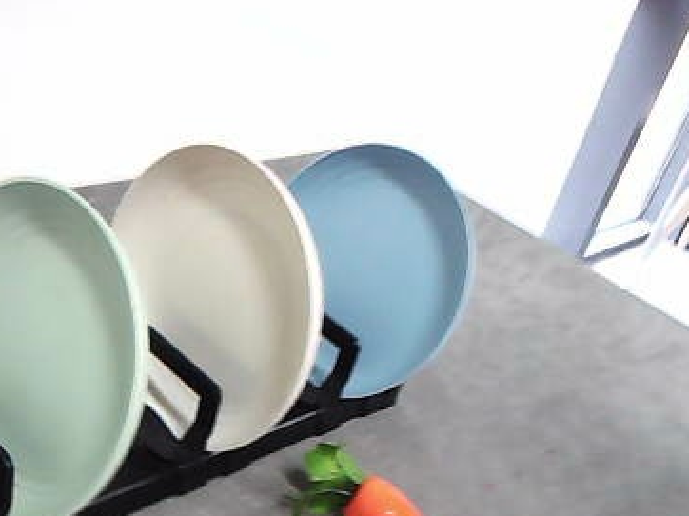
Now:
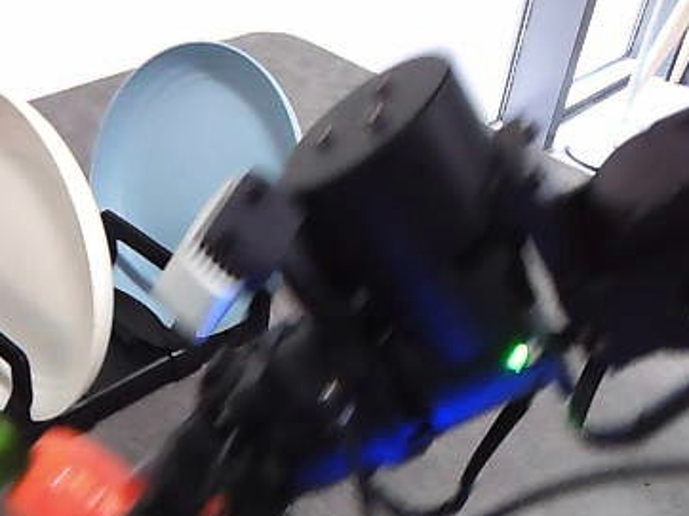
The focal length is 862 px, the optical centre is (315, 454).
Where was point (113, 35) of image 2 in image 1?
[245, 129]
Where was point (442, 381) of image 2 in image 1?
moved
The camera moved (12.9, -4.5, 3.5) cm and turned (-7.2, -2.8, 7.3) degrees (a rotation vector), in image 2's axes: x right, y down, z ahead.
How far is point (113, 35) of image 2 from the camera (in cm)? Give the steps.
Same point in image 1: (245, 129)
Lens distortion: small
With the camera's turn undone = (245, 129) rotated by (7.2, 2.8, -7.3) degrees = (234, 10)
Parallax in x = 234 - 113 = 121 px
Pixels from centre = 234 - 315 = -81 px
Depth = (focal length * move right - pixels from centre * move ahead) / parallax = (862 * 12.9 - (-81) * 3.5) / 121 = (11119.8 - (-283.5)) / 121 = 11403.3 / 121 = 94.2 cm
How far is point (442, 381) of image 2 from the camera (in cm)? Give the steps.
Same point in image 1: it moved, so can't triangulate
Depth by eye ~ 31.1 cm
